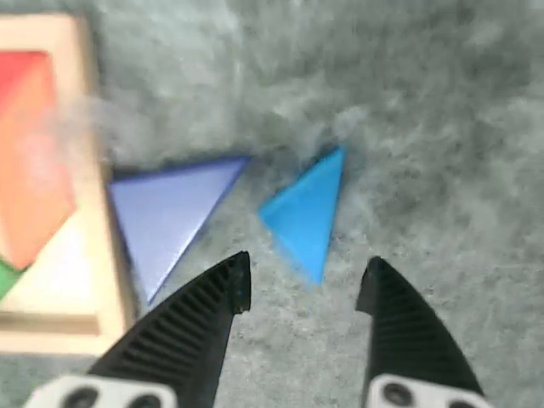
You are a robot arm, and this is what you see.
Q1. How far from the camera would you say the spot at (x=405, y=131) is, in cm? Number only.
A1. 12.4

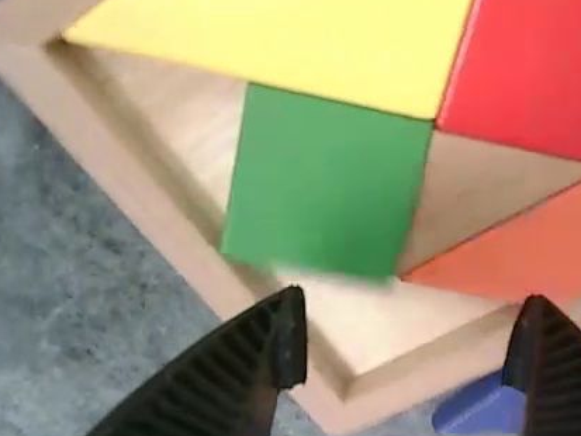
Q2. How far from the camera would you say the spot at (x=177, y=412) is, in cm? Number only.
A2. 9.6

